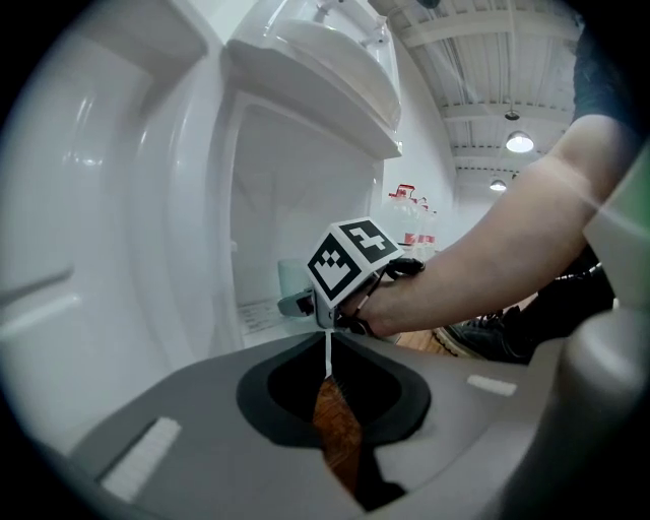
Point [458, 219] and point [200, 281]: which of them is farther from the lens? point [458, 219]
Point [314, 310] and point [440, 169]: which of them is farther from the lens? point [440, 169]
Point [354, 269] and point [447, 190]: which of them is farther from the lens? point [447, 190]
How far is point [440, 169] located from point [447, 190]? Measure in inches. approximately 35.6 inches
Compute the depth of point [202, 310] in camera coordinates. Measure in inches. approximately 4.0 inches
Estimate the true distance between point [354, 269] and point [200, 281]. Measure in inches. approximately 5.1 inches
